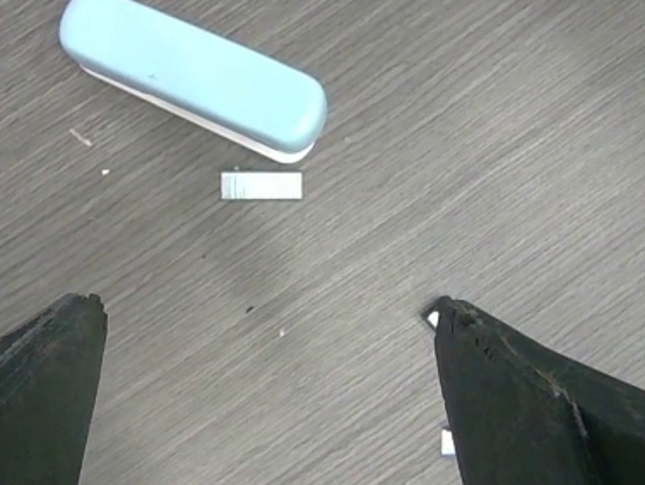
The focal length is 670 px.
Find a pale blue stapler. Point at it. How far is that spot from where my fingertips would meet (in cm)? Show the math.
Where the fingertips would meet: at (267, 310), depth ≈ 14.9 cm
Pale blue stapler: at (183, 69), depth ≈ 23.9 cm
Ahead = object depth - fingertip depth = 23.9 - 14.9 = 9.0 cm
Right of the fingertips ≈ -3.2 cm
Down from the fingertips ≈ -7.5 cm
Distance = √(ahead² + right² + down²) = √(9.0² + (-3.2)² + (-7.5)²) = 12.1 cm
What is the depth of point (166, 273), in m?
0.29
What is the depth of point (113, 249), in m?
0.28
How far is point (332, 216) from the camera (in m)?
0.29
